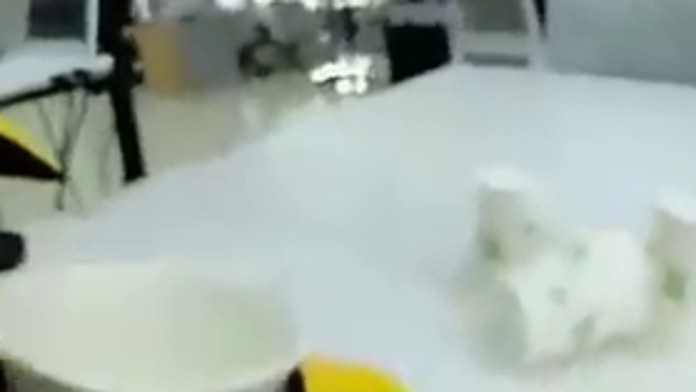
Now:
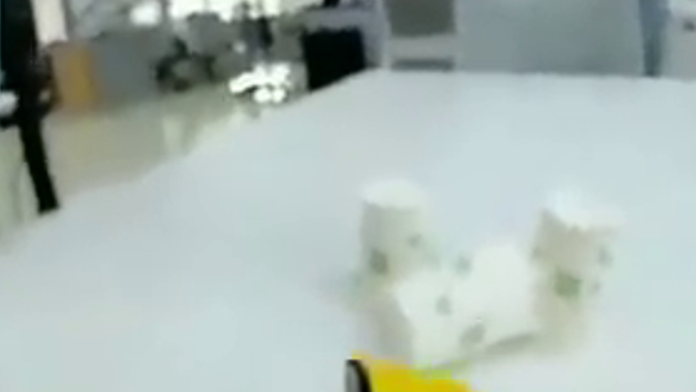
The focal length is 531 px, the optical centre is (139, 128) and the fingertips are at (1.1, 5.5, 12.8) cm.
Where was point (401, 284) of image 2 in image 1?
[516, 271]
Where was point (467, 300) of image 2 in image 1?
[582, 292]
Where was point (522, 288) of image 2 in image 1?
[635, 284]
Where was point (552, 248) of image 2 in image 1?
[664, 246]
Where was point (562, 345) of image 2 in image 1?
[668, 347]
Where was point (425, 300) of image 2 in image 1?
[541, 289]
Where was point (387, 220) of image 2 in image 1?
[503, 206]
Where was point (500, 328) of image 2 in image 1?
[610, 323]
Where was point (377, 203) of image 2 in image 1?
[497, 187]
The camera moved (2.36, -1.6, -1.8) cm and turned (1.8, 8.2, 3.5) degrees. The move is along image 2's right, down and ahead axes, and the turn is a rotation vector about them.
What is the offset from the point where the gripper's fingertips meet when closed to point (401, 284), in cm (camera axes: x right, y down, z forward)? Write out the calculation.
Same point in image 1: (516, 271)
Lens distortion: too large to triangulate
Depth by eye ≈ 26.6 cm
Right of the camera ≈ 14.8 cm
Down from the camera ≈ 8.8 cm
From the fingertips = (right, down, depth) - fingertips = (14.8, 8.8, 26.6) - (1.1, 5.5, 12.8) = (13.7, 3.3, 13.8) cm
Between the fingers? no
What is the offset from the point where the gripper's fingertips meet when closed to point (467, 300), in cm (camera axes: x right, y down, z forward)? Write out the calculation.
Same point in image 1: (582, 292)
Lens distortion: too large to triangulate
Depth by eye ≈ 23.1 cm
Right of the camera ≈ 17.3 cm
Down from the camera ≈ 9.1 cm
From the fingertips = (right, down, depth) - fingertips = (17.3, 9.1, 23.1) - (1.1, 5.5, 12.8) = (16.2, 3.6, 10.3) cm
Between the fingers? no
